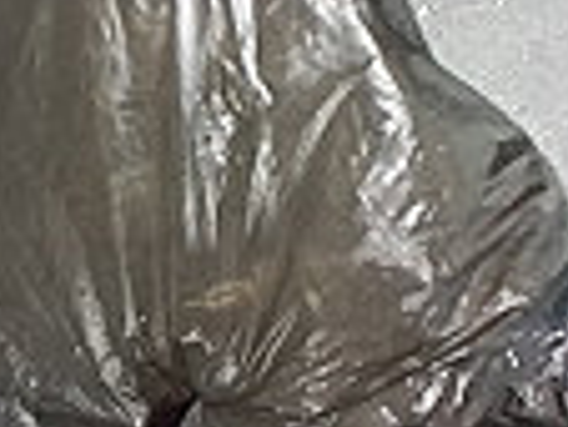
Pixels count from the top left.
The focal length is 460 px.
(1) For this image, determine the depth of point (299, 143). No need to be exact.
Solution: around 0.12 m
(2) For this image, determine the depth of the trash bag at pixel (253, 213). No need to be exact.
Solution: around 0.12 m
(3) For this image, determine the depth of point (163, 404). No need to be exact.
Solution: around 0.11 m
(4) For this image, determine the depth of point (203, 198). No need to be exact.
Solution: around 0.12 m
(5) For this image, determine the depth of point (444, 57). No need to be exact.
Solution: around 0.43 m
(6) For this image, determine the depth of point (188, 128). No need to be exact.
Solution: around 0.12 m
